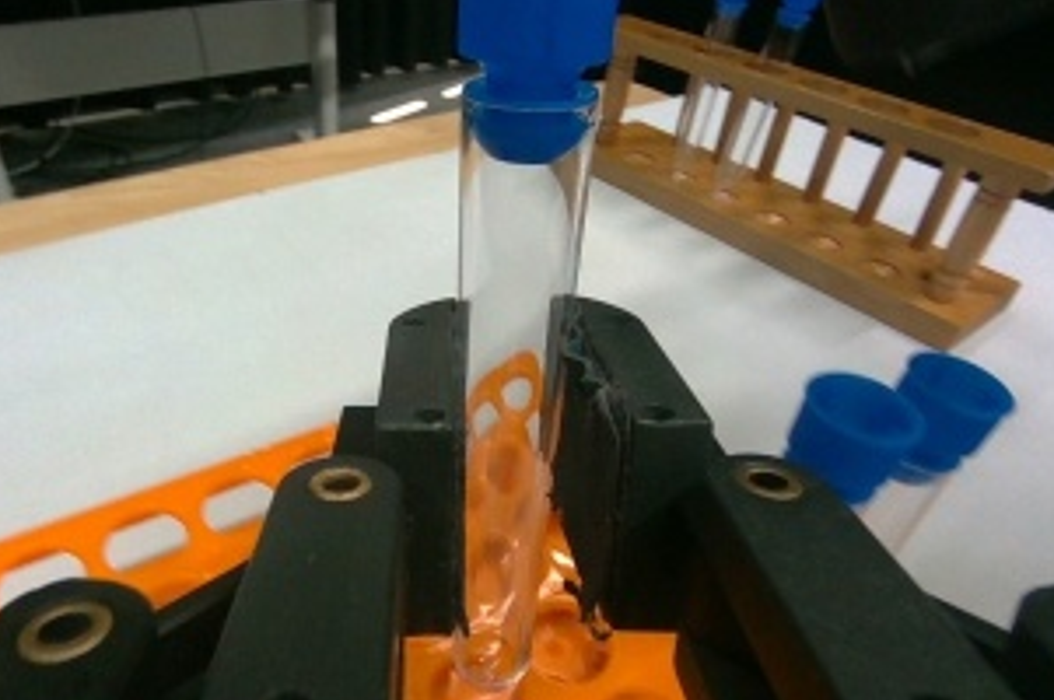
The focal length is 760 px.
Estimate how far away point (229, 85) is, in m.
2.181
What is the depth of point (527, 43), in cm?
6.5
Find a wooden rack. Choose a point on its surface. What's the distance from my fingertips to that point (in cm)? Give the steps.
Where the fingertips would meet: pixel (502, 391), depth: about 11.4 cm
Wooden rack: pixel (908, 278), depth: about 35.6 cm
Ahead = object depth - fingertip depth = 35.6 - 11.4 = 24.2 cm
Right of the fingertips: about 21.2 cm
Down from the fingertips: about -3.7 cm
Distance = sqrt(ahead^2 + right^2 + down^2) = sqrt(24.2^2 + 21.2^2 + (-3.7)^2) = 32.4 cm
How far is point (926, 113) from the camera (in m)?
0.335
